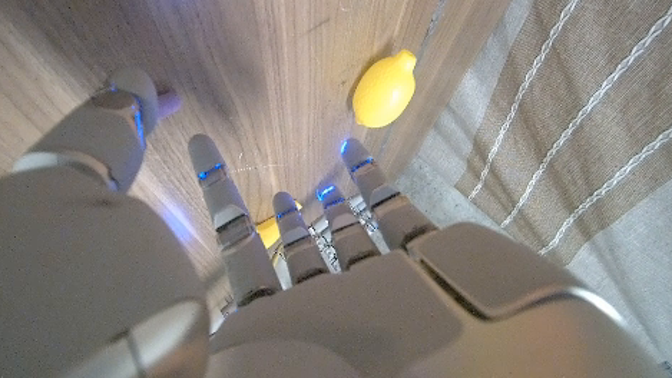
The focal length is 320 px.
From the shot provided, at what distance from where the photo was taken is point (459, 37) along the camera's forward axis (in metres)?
0.497

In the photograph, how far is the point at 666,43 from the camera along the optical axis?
1.516 ft

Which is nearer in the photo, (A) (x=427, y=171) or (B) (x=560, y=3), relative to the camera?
(B) (x=560, y=3)

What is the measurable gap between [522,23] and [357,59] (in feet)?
1.323

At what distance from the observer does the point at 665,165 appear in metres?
0.548

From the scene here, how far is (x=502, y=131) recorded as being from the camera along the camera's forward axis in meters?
0.718

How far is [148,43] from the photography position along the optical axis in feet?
0.499

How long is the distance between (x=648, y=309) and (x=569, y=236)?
0.622 ft

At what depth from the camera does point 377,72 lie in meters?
0.329

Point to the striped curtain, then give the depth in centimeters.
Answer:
[599, 102], 55.7 centimeters

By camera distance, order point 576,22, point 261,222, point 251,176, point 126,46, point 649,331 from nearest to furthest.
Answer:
point 126,46
point 251,176
point 261,222
point 576,22
point 649,331

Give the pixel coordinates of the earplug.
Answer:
(165, 102)

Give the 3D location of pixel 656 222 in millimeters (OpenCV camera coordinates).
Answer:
(545, 54, 607)

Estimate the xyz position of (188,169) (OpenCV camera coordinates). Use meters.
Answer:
(-0.116, -0.014, 0.241)

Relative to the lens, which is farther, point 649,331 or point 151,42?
point 649,331

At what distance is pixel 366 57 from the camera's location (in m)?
0.330

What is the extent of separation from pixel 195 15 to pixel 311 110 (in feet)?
0.556

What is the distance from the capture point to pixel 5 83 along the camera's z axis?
11.8 centimetres

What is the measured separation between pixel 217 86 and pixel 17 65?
102mm
